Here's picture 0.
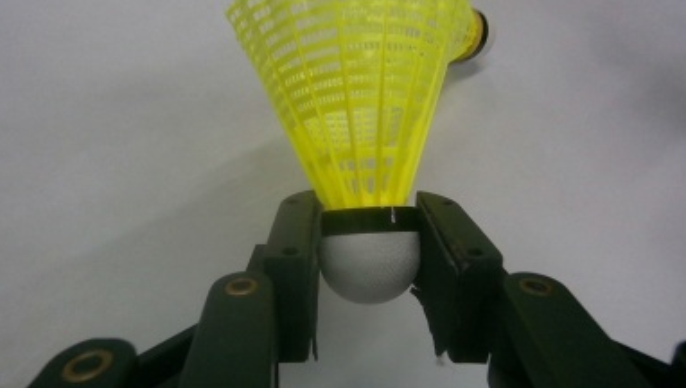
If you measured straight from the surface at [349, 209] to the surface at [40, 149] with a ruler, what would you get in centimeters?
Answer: 12 centimetres
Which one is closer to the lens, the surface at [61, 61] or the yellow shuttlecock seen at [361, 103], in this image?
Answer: the yellow shuttlecock seen at [361, 103]
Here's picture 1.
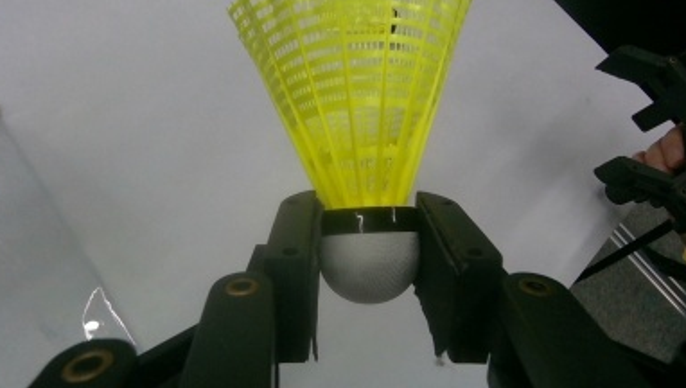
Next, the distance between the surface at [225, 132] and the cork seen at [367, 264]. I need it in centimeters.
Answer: 25 centimetres
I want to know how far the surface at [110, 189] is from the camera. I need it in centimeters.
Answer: 27 centimetres
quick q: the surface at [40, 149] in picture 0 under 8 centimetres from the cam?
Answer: no
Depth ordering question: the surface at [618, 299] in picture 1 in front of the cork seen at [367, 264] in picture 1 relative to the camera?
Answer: no
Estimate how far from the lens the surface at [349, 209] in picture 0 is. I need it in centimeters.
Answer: 9 centimetres
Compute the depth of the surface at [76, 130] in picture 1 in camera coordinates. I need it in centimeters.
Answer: 27 centimetres
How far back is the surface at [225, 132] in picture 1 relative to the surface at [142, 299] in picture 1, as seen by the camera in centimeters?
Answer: 6 centimetres
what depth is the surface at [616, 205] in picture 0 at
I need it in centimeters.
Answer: 21 centimetres
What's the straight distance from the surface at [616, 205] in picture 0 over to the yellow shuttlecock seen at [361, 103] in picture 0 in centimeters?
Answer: 20 centimetres
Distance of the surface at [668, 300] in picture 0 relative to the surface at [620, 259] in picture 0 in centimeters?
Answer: 3 centimetres
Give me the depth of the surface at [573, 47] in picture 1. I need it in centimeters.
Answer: 46 centimetres
